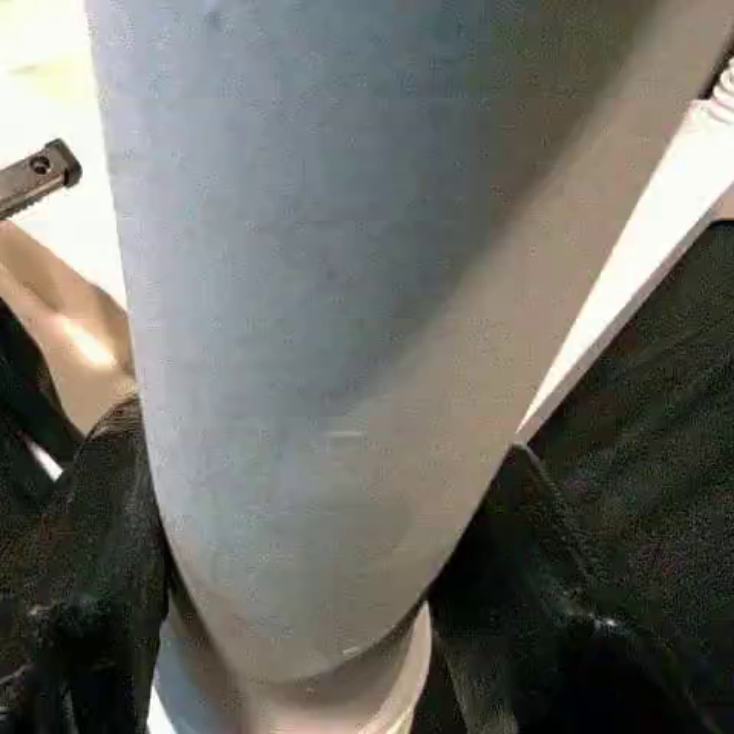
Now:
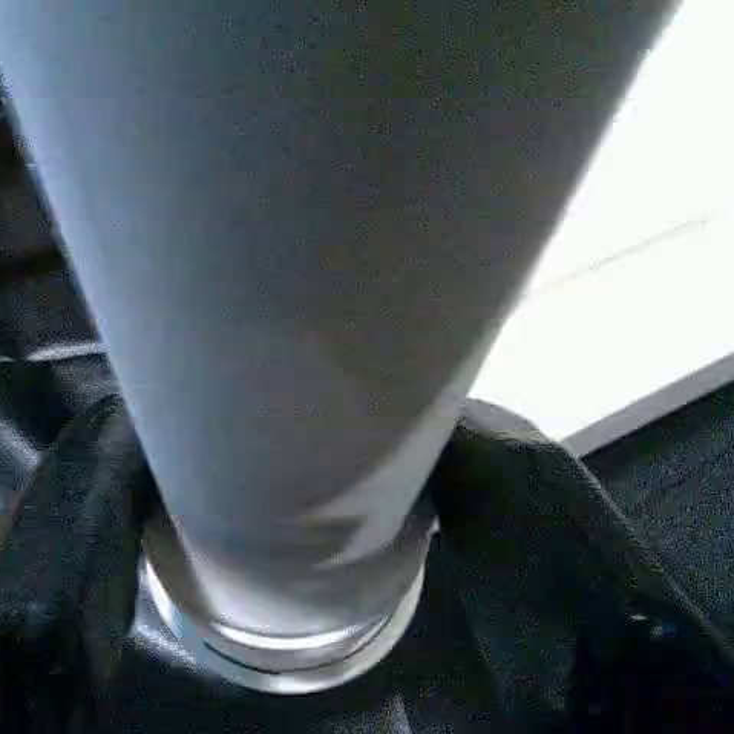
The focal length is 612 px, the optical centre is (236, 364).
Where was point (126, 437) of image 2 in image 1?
on the gripper
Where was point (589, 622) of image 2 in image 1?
on the gripper
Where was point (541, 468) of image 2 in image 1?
on the gripper
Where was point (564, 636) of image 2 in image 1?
on the gripper
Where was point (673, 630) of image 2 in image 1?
on the gripper
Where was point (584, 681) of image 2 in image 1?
on the gripper
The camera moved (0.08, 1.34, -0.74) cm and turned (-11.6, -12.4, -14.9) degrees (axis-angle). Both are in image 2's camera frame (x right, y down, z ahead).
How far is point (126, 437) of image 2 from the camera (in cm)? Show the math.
Same point in image 1: it moves with the camera, so can't triangulate
Depth ~ 8.6 cm
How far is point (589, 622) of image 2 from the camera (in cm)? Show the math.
Same point in image 1: it moves with the camera, so can't triangulate
Depth ~ 6.2 cm
